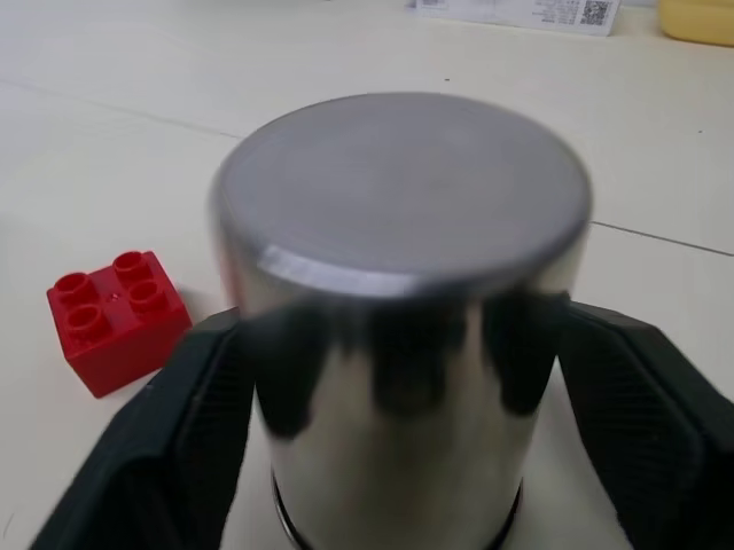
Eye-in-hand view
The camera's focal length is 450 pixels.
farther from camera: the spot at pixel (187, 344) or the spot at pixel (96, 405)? spot at pixel (96, 405)
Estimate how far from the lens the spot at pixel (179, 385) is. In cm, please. 6.3
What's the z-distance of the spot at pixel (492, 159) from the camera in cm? 7.4
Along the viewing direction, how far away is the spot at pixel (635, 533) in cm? 6.8
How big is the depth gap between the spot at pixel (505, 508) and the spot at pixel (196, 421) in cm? 2.7
